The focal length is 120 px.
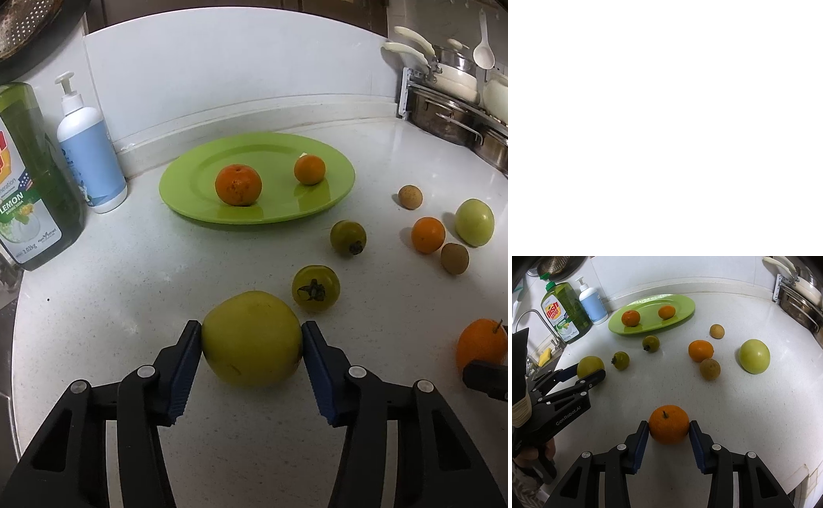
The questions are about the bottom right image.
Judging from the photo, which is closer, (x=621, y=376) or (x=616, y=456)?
(x=616, y=456)

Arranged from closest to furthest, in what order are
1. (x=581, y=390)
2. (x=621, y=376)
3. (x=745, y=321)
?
(x=581, y=390)
(x=621, y=376)
(x=745, y=321)

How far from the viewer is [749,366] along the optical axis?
13.9cm

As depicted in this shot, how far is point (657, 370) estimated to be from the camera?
180mm

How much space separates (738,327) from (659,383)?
0.686 feet

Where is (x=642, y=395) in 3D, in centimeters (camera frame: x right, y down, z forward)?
(-3.3, 1.8, 16.1)

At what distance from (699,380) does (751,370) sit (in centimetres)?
7.7

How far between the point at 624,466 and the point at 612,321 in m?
0.321

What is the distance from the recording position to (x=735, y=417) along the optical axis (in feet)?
0.414

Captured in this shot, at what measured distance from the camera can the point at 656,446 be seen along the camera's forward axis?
0.405 feet

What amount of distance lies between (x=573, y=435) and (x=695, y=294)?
1.641 feet

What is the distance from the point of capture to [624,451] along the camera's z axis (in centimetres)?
6.8

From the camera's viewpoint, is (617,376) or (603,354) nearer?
(617,376)

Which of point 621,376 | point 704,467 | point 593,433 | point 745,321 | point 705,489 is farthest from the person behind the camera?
point 745,321

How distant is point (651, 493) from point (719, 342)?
24.3 centimetres

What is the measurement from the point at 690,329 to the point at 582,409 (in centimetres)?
22.2

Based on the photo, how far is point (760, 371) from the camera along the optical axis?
13.3 centimetres

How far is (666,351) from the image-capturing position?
0.652 ft

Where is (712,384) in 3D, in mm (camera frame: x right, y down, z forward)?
(59, 3, 154)

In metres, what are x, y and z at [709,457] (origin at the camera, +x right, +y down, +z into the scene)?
(0.027, 0.048, 0.065)

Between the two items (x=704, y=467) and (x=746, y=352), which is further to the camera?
(x=746, y=352)

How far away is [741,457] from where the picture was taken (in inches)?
2.41

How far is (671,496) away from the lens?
89 millimetres
